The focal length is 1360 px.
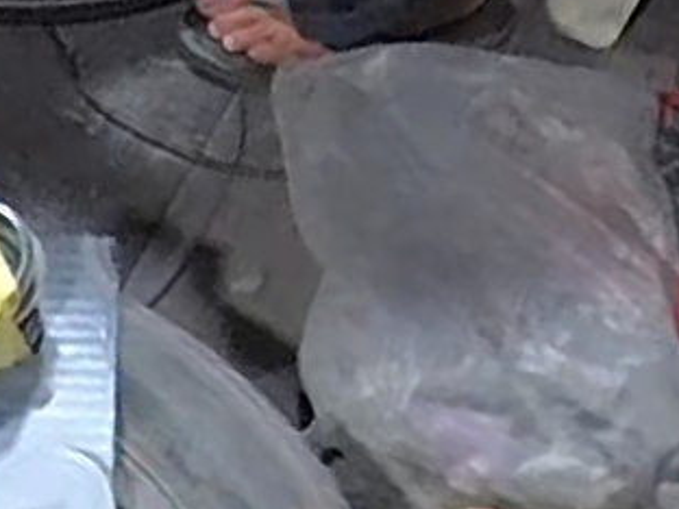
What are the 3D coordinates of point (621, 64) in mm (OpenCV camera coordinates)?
(216, -147, 1065)

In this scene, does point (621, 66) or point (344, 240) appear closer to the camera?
point (344, 240)

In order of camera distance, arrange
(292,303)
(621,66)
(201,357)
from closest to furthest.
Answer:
(201,357), (292,303), (621,66)

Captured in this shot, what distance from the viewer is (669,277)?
0.83 metres

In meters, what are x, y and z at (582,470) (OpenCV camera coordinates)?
(0.139, 0.125, 0.804)

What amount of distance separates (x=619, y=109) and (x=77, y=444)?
0.42 metres

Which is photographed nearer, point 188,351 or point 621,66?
point 188,351

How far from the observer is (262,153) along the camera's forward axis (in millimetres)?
987

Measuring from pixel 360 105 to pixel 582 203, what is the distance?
0.15m

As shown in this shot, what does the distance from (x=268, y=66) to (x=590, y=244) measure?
29.7 cm

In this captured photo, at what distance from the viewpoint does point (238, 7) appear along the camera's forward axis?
3.326ft

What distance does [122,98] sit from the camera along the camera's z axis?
99.2 centimetres

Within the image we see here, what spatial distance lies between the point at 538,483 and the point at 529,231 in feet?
0.49

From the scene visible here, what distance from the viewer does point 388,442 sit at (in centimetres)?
79.9

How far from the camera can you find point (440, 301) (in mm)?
811

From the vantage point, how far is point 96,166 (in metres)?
0.96

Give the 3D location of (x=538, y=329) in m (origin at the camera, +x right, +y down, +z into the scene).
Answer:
(0.117, 0.044, 0.815)

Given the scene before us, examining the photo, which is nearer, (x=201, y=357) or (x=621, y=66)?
(x=201, y=357)

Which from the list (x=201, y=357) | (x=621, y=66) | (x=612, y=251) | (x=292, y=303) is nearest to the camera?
(x=201, y=357)

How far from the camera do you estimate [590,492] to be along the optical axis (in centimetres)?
80.7

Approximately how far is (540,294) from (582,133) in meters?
0.10

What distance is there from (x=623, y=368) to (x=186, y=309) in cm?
28.5

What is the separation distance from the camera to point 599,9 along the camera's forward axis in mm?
1038
